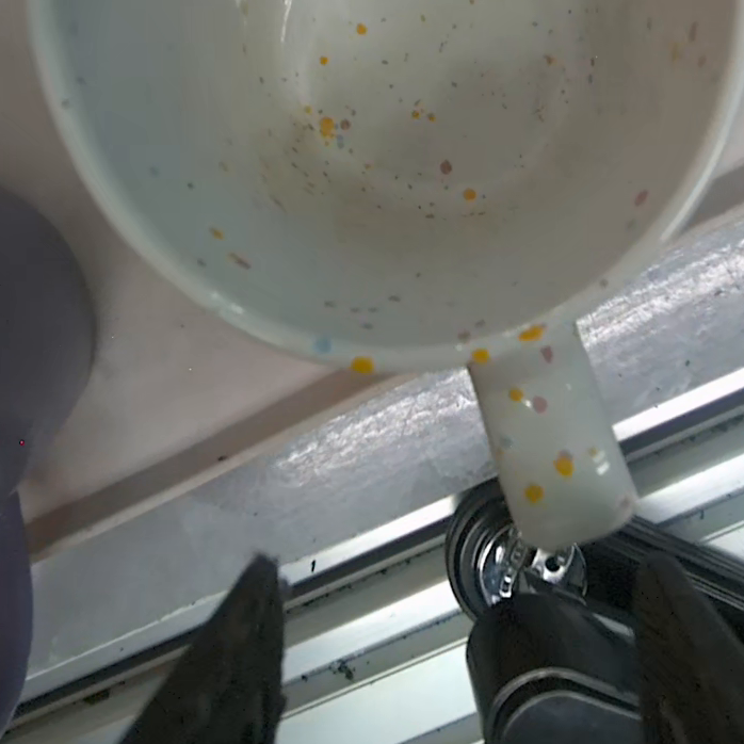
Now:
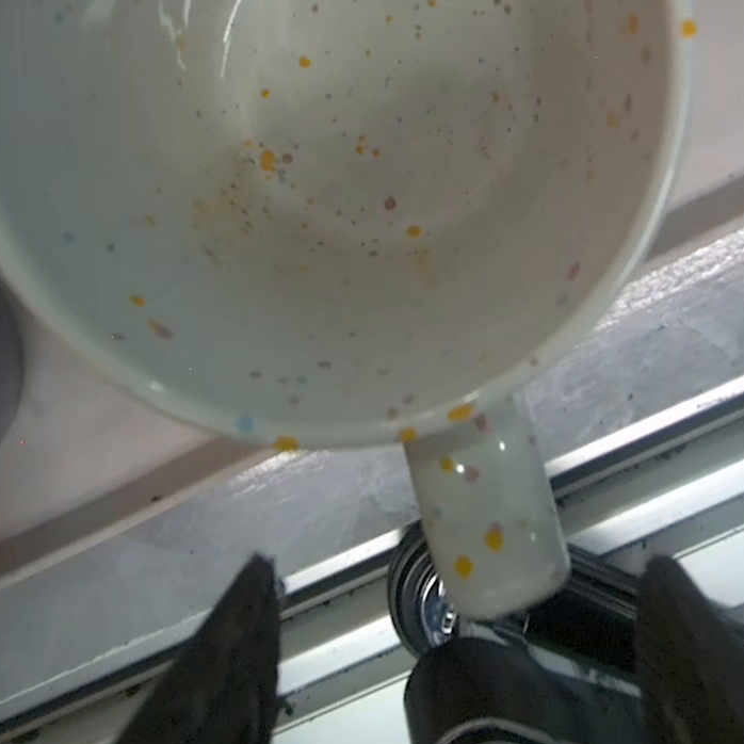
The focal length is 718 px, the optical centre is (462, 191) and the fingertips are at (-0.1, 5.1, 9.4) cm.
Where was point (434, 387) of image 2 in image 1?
[502, 314]
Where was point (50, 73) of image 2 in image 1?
[133, 17]
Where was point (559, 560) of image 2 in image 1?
[627, 492]
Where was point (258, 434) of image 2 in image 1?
[336, 354]
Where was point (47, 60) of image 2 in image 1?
[131, 5]
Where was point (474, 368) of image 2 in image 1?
[542, 294]
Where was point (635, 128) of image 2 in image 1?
[701, 54]
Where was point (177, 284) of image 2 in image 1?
[251, 225]
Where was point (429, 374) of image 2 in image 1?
[496, 304]
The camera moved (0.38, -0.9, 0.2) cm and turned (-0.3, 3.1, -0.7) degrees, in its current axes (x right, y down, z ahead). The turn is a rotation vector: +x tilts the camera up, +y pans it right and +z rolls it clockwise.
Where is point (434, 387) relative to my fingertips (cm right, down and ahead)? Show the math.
In image 1: (502, 314)
Lens distortion: small
With the camera's turn undone = (502, 314) rotated by (0.3, -3.1, 0.7) degrees = (462, 310)
Disparity in y = 310 - 387 = -77 px
Pixels from centre = 310 - 191 = 119 px
Depth = (focal length * move down - pixels from centre * move ahead) / disparity = (718 * (-0.9) - 119 * 0.2) / (-77) = (-646.2 - 23.8) / (-77) = -670 / (-77) = 8.7 cm
Right of the camera: about -0.3 cm
Down from the camera: about 2.2 cm
From the fingertips = (right, down, depth) - fingertips = (-0.3, 2.2, 8.7) - (-0.1, 5.1, 9.4) = (-0.2, -2.9, -0.7) cm
Is that point where the fingertips would close? no
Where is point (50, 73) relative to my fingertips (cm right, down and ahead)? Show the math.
In image 1: (133, 17)
Lens distortion: small
With the camera's turn undone = (133, 17) rotated by (0.3, -3.1, 0.7) degrees = (87, 4)
Disparity in y = 4 - 73 = -69 px
Pixels from centre = 4 - 191 = -187 px
Depth = (focal length * move down - pixels from centre * move ahead) / disparity = (718 * (-0.9) - (-187) * 0.2) / (-69) = (-646.2 - (-37.4)) / (-69) = -608.8 / (-69) = 8.8 cm
Right of the camera = (x - centre x) * depth / focal length = (50 - 462) * 8.8 / 718 = -5.0 cm
Down from the camera = (y - centre y) * depth / focal length = (73 - 191) * 8.8 / 718 = -1.4 cm
From the fingertips = (right, down, depth) - fingertips = (-5.0, -1.4, 8.8) - (-0.1, 5.1, 9.4) = (-4.9, -6.5, -0.6) cm
Is that point where the fingertips would close? no
